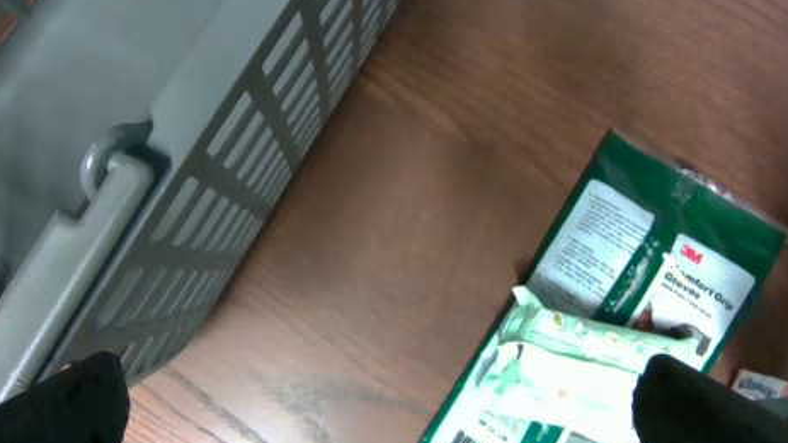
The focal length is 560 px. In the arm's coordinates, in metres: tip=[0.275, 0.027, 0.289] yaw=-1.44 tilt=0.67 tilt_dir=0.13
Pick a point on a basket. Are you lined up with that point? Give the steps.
Basket: at (116, 34)
Going straight down, the gripper lands at: (373, 331)
Gap right in the image: about -0.194 m
Gap up in the image: about 0.213 m
Image right, in the arm's axes = (cos(yaw), sin(yaw)) = (cos(-1.44), sin(-1.44)) = (0.130, -0.991)
Image up, in the arm's axes = (-sin(yaw), cos(yaw)) = (0.991, 0.130)
Move = gap right * image right + gap up * image up = -0.194 * (0.130, -0.991) + 0.213 * (0.991, 0.130) = (0.186, 0.220) m
Goal = tip + move = (0.275, 0.027) + (0.186, 0.220) = (0.461, 0.247) m
Distance to move = sqrt(0.186^2 + 0.220^2) = 0.288 m
Lined up (within 0.02 m)? 0.288 >= 0.02, so no
